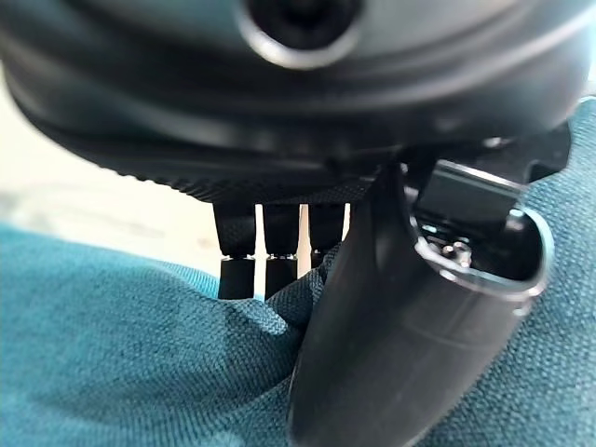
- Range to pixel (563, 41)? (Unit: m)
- 0.04 m
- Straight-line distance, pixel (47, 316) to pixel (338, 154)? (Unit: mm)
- 134 mm
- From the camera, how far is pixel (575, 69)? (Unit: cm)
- 5 cm
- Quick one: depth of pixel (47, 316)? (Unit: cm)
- 11 cm
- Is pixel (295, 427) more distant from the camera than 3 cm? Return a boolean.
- true
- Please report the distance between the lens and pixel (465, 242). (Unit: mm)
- 64 mm
